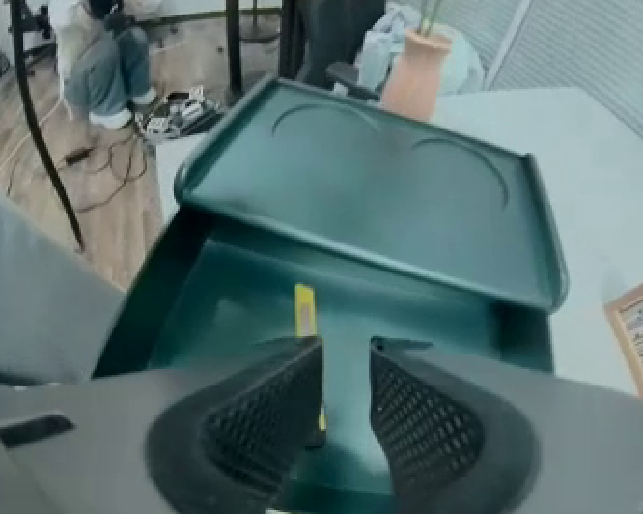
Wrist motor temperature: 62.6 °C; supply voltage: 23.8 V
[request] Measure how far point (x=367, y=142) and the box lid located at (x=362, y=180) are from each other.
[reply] 41 mm.
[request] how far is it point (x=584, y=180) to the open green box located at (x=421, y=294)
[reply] 369 mm.
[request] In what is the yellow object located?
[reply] The yellow object is inside the open green box.
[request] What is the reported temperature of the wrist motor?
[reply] The reported wrist motor temperature is 62.6 °C.
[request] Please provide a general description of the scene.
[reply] A gripper with two dark, textured fingers is positioned over an open dark green box that contains a slender yellow object. The box rests on a pale table, with a potted plant beyond it. In the background, a person is near a wooden floor on which cables and other equipment are lying.
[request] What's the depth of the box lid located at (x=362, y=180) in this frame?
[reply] 186 mm.
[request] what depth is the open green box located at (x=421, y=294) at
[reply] 216 mm.
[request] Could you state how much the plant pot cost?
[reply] The price of the plant pot cannot be determined from the photo.
